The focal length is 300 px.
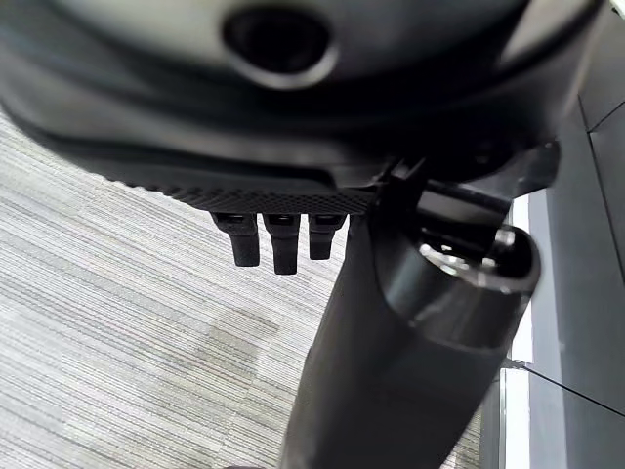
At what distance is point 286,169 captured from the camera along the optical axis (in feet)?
0.202

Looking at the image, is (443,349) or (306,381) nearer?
(443,349)

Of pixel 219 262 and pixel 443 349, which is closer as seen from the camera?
pixel 443 349

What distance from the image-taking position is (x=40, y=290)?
510 millimetres

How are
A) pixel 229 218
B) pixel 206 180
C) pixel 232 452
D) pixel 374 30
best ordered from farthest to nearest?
pixel 232 452, pixel 229 218, pixel 206 180, pixel 374 30

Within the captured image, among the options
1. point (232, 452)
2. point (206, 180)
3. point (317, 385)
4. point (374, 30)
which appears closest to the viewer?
point (374, 30)

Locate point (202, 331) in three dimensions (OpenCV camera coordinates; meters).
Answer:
(-0.233, 0.160, 0.556)

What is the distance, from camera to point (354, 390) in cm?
7.7

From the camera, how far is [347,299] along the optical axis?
0.261 feet

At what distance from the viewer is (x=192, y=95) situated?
1.99 inches

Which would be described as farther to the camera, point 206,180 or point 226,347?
point 226,347

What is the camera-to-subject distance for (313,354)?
0.096 meters

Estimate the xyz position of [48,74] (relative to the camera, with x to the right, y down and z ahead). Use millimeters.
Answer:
(-44, -27, 47)

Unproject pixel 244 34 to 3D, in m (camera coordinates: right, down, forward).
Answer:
(-0.012, -0.031, 0.044)

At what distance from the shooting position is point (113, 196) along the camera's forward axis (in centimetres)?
59.8

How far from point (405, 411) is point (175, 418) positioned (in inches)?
22.34

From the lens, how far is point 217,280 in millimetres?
592

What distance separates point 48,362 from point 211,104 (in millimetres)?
648

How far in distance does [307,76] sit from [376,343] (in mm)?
57

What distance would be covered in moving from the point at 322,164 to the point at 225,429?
1.922 ft

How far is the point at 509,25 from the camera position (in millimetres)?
42

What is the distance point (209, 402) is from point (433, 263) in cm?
58.2

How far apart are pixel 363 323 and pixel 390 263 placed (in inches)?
0.68
